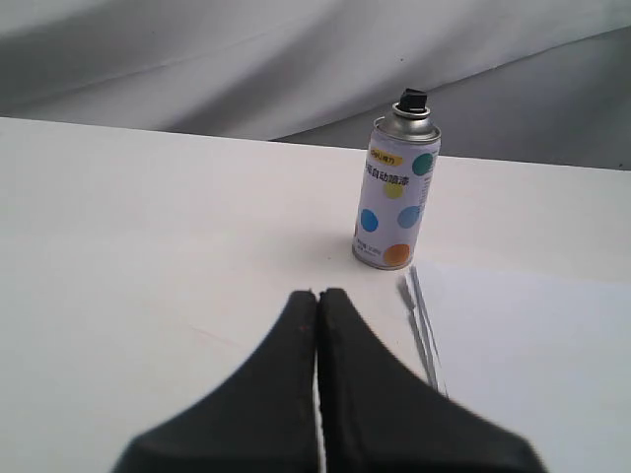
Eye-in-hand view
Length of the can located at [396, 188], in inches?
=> Approx. 6.4 inches.
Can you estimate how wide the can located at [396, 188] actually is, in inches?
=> Approx. 2.3 inches.
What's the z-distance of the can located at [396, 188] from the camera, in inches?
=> Approx. 16.3 inches.
